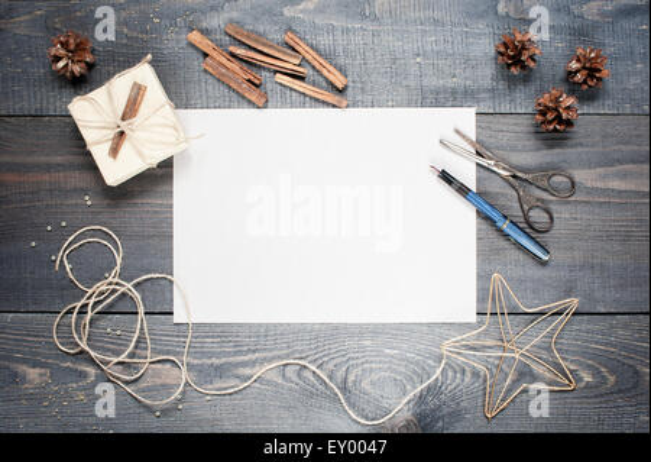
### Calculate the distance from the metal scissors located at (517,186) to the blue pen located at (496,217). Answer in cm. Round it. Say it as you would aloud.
four centimetres

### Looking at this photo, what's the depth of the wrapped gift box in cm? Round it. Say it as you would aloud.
seventy-two centimetres

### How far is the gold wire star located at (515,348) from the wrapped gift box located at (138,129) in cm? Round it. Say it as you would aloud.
forty-three centimetres

